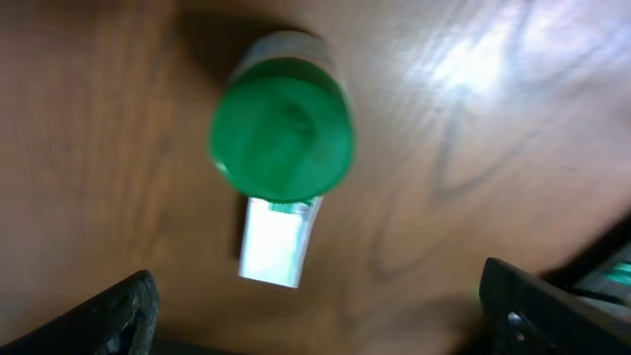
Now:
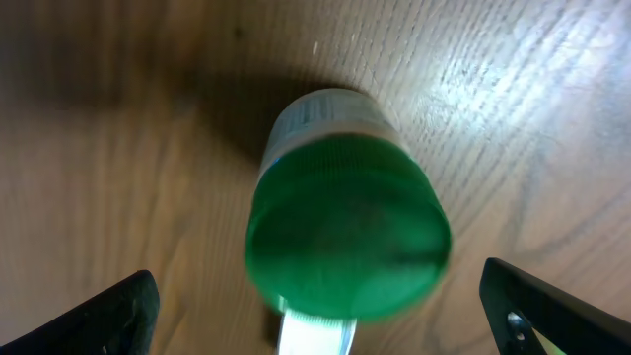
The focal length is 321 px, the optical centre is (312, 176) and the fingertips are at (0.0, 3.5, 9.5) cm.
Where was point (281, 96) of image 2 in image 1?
[251, 36]
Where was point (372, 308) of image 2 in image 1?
[303, 193]
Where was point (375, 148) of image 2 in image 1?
[309, 69]
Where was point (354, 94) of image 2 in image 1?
[309, 37]
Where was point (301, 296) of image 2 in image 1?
[248, 176]
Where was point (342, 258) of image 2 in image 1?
[277, 145]
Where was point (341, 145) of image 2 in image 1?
[284, 64]
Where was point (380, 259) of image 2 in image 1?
[303, 149]
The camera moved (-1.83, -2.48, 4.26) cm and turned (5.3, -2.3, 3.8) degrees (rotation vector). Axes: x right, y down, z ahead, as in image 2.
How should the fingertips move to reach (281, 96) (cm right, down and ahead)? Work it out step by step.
Match in image 1: (251, 36)
Lens distortion: small
Without the rotation = (251, 36) rotated by (-5.3, 2.3, -3.8) degrees = (258, 75)
Shift in x = 258 - 281 = -23 px
Pixels from centre = 258 - 312 = -54 px
Depth = (focal length · move right - pixels from centre · move ahead) / shift = (321 · (-1.83) - (-54) · 4.26) / (-23) = (-587.43 - (-230.04)) / (-23) = -357.39 / (-23) = 15.5 cm
Right of the camera = (x - centre x) · depth / focal length = (281 - 312) · 15.5 / 321 = -1.5 cm
Down from the camera = (y - centre y) · depth / focal length = (96 - 176) · 15.5 / 321 = -3.9 cm
From the fingertips = (right, down, depth) - fingertips = (-1.5, -3.9, 15.5) - (0.0, 3.5, 9.5) = (-1.5, -7.4, 6.0) cm
Would closing now pinch that exact spot? no
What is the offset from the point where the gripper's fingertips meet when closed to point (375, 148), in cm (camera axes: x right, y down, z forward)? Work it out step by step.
Match in image 1: (309, 69)
Lens distortion: small
Without the rotation = (309, 69) rotated by (-5.3, 2.3, -3.8) degrees = (316, 101)
Shift in x = 316 - 375 = -59 px
Pixels from centre = 316 - 312 = 4 px
Depth = (focal length · move right - pixels from centre · move ahead) / shift = (321 · (-1.83) - 4 · 4.26) / (-59) = (-587.43 - 17.04) / (-59) = -604.47 / (-59) = 10.2 cm
Right of the camera = (x - centre x) · depth / focal length = (375 - 312) · 10.2 / 321 = 2.0 cm
Down from the camera = (y - centre y) · depth / focal length = (148 - 176) · 10.2 / 321 = -0.9 cm
From the fingertips = (right, down, depth) - fingertips = (2.0, -0.9, 10.2) - (0.0, 3.5, 9.5) = (2.0, -4.4, 0.7) cm
Would closing now pinch that exact spot? no
